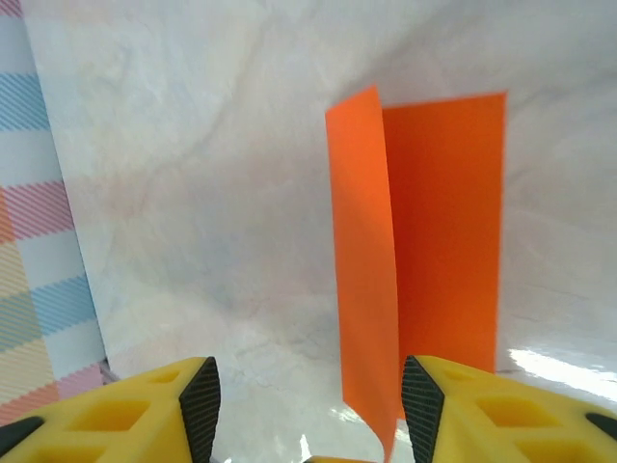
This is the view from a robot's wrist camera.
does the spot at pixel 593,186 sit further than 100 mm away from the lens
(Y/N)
Y
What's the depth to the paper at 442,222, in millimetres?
191 mm
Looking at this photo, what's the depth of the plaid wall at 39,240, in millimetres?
640 mm
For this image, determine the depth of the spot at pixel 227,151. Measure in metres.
0.298 m
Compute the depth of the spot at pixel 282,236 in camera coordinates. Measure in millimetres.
276 mm
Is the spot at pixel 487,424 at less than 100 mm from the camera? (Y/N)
Y
